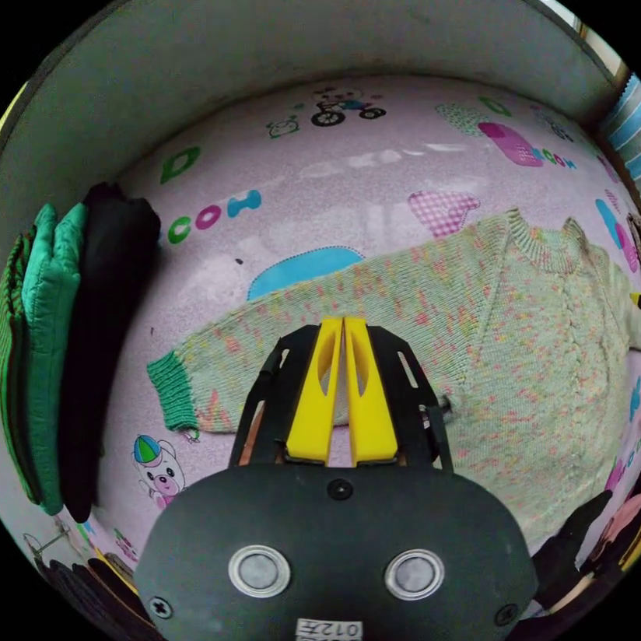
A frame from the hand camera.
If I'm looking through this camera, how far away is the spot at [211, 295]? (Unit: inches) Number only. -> 8.4
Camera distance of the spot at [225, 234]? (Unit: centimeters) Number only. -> 22.5
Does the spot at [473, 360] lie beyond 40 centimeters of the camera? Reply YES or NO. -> NO.
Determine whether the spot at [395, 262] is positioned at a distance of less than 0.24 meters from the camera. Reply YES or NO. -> YES.
